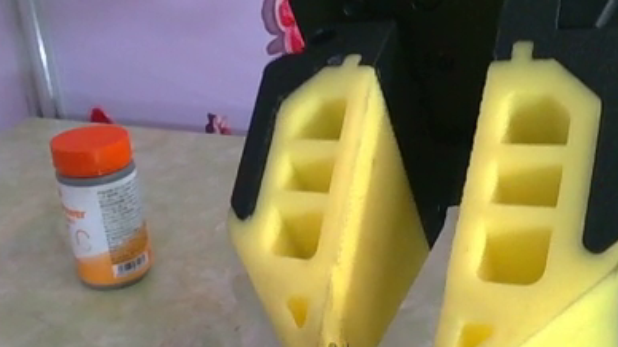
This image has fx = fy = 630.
Prompt: How long is the orange-capped bottle near (x=104, y=206) from one end to the other?
Response: 116 millimeters

Prompt: The orange-capped bottle near (x=104, y=206) — how wide is it in reality?
Response: 52 millimeters

